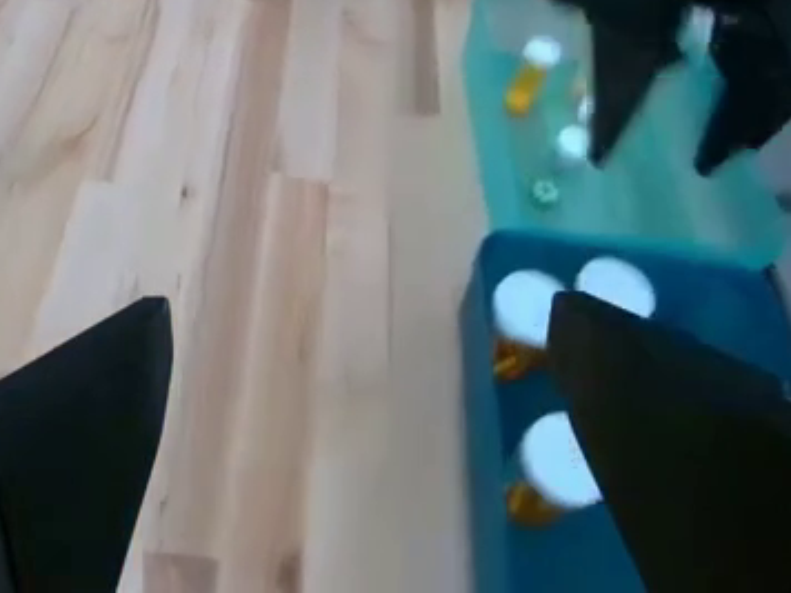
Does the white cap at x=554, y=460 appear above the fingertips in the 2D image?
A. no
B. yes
A
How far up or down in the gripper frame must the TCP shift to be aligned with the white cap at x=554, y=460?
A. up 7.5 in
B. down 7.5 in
B
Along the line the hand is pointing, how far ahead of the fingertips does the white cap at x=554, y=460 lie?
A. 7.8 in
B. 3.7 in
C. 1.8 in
A
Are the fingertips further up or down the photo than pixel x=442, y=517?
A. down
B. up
B
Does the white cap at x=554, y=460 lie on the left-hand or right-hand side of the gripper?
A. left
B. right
B
